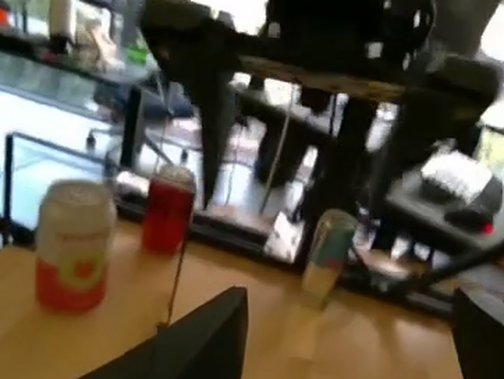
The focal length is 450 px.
**Question:** Tell the distance of the fingers tips to the can at 77,209.
(1) 0.183 m (2) 0.381 m
**Answer:** (2)

